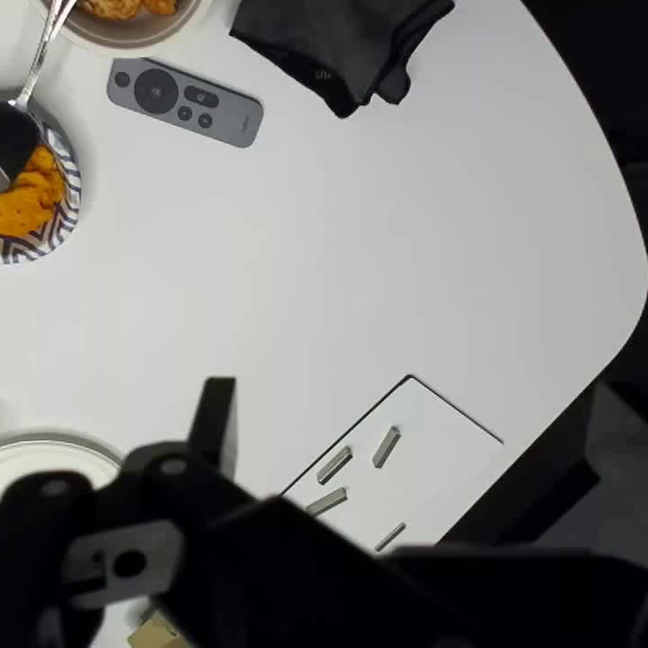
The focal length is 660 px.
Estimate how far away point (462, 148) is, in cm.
67.3
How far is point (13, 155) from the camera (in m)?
0.574
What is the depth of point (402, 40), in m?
0.582
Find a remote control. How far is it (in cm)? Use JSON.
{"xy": [158, 91], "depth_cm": 59.6}
